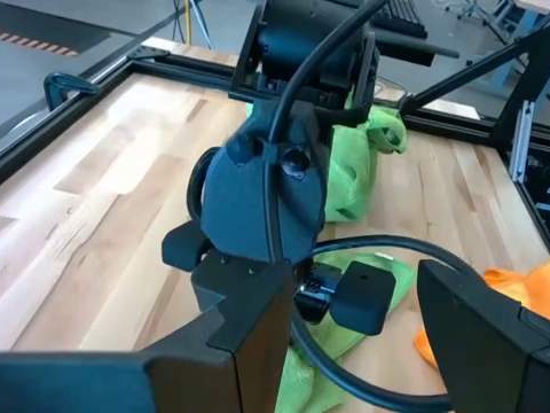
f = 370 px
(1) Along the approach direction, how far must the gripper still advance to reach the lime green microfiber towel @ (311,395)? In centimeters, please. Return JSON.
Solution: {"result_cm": 14.2}
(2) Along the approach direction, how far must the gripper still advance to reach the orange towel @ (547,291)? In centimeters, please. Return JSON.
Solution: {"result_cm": 27.4}
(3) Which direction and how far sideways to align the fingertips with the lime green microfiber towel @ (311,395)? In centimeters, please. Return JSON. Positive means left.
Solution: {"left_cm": 2.1}
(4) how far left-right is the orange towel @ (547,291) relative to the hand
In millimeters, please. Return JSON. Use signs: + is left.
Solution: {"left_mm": -248}
